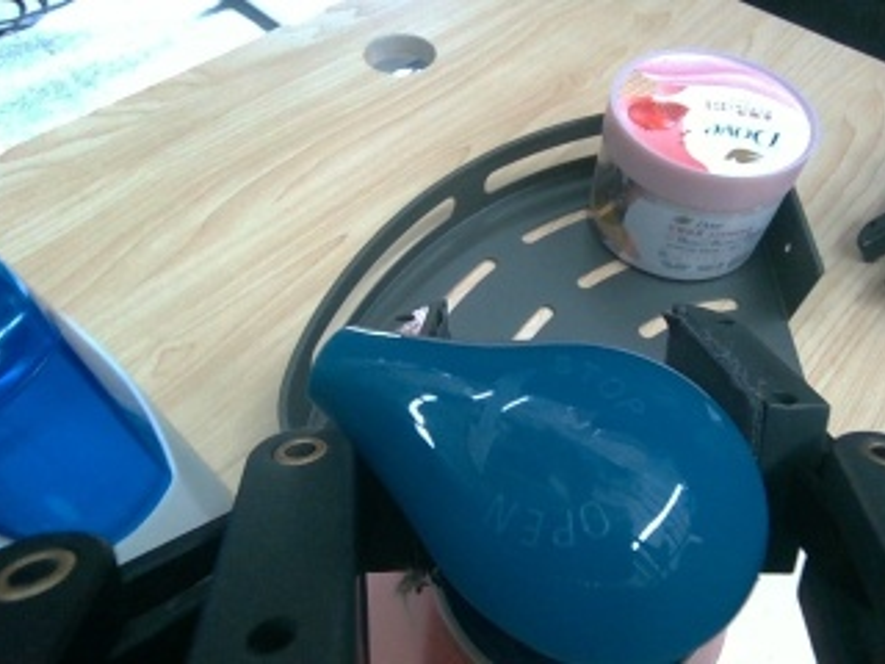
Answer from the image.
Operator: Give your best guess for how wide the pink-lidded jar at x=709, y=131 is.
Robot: 88 millimeters
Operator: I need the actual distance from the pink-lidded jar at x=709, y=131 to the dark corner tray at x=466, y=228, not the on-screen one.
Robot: 127 millimeters
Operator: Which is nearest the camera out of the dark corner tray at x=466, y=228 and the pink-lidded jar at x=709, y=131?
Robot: The pink-lidded jar
